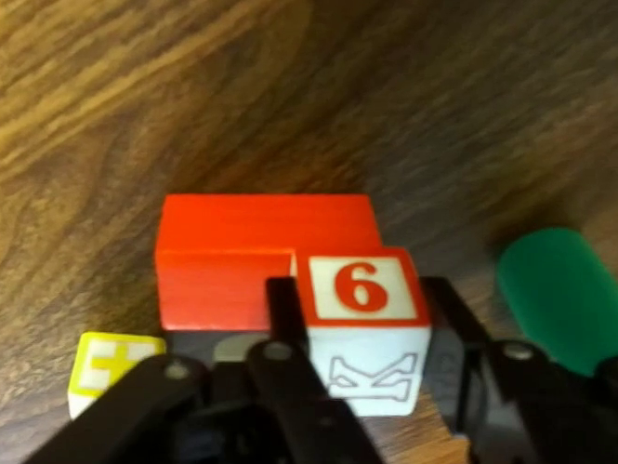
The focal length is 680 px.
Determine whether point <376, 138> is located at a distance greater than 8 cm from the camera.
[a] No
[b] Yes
[b]
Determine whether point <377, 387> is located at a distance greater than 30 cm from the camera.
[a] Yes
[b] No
[b]
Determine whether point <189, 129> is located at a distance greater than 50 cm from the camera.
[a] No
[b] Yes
[a]
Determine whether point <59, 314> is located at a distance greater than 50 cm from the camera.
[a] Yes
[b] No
[b]
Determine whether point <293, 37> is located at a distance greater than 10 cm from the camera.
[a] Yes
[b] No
[a]
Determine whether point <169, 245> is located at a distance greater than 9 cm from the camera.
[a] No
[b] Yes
[b]
